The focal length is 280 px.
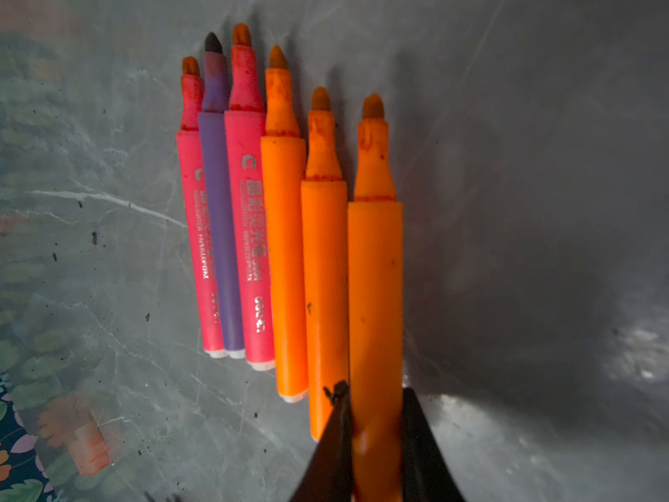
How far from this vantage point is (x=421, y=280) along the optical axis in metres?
0.09

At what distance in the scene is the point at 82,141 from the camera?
0.21 metres

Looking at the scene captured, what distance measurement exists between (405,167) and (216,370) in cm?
16.0

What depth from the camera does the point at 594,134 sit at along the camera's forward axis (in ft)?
0.19

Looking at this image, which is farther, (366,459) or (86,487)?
(86,487)

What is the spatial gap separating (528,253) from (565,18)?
2.08 inches

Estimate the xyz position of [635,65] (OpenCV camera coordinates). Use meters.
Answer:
(0.066, -0.038, 0.053)

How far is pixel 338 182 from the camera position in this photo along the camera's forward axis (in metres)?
0.09

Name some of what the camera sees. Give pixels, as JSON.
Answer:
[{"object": "orange pen", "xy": [374, 281]}]

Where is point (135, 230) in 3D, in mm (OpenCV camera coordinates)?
(-125, -13, 196)

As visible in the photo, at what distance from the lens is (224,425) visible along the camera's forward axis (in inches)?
7.50

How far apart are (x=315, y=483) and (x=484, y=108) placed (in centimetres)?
9.4

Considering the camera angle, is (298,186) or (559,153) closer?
(559,153)

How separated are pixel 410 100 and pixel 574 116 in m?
0.04

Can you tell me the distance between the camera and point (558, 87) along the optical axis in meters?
0.06

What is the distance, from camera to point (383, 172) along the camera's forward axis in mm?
68

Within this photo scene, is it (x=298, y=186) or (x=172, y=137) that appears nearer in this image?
(x=298, y=186)

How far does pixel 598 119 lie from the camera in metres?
0.06
